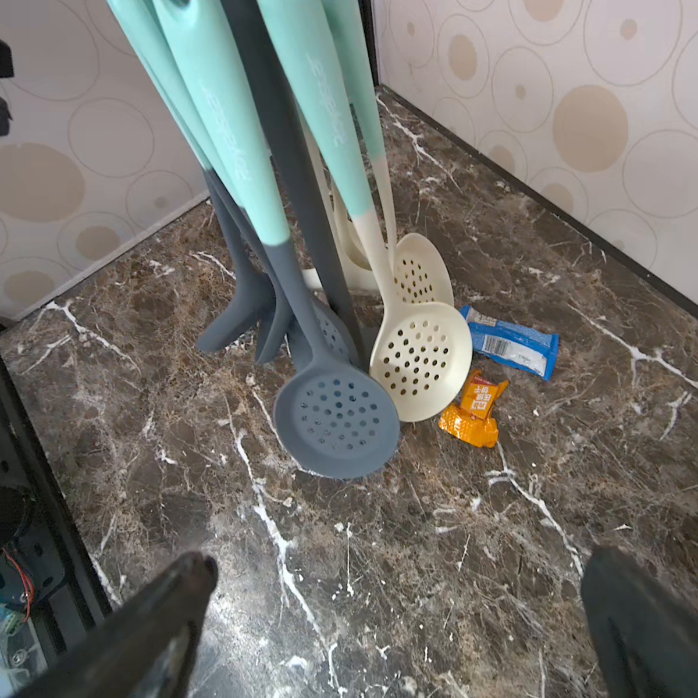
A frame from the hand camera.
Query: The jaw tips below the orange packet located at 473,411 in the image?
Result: Yes
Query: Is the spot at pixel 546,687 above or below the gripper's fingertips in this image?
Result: Below
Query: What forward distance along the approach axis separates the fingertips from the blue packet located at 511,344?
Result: 14.3 inches
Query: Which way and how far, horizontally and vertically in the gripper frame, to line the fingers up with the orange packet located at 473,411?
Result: 3.1 inches to the right; 6.7 inches down
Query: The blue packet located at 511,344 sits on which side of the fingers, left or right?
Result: Right
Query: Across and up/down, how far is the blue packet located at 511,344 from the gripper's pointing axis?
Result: 5.1 inches to the right; 4.8 inches down
